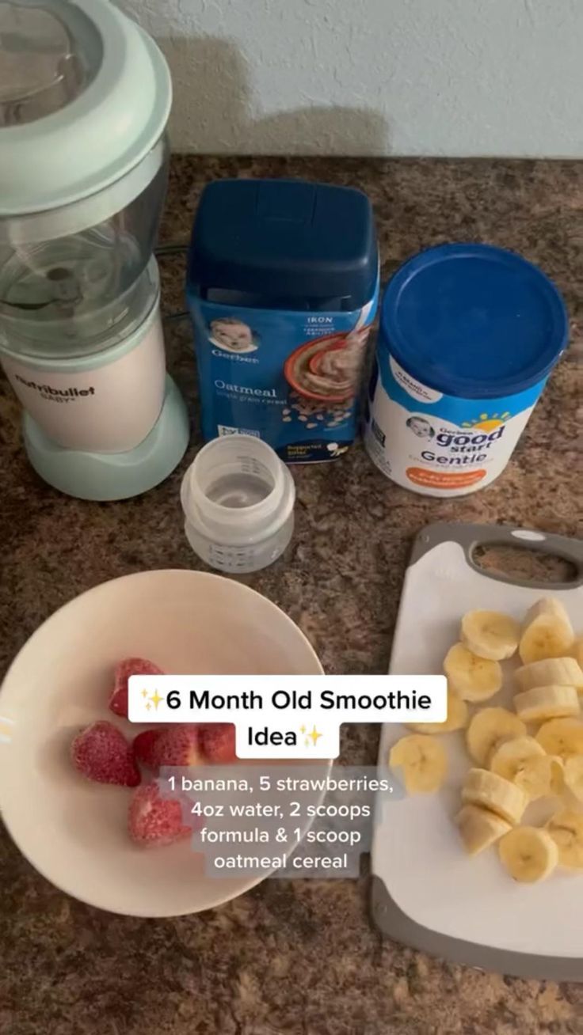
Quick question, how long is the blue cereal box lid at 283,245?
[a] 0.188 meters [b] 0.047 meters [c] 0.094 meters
c
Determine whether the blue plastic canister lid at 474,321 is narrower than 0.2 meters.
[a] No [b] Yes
b
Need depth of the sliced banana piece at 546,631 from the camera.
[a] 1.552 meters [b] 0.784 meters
b
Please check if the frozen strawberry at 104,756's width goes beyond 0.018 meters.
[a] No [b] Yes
b
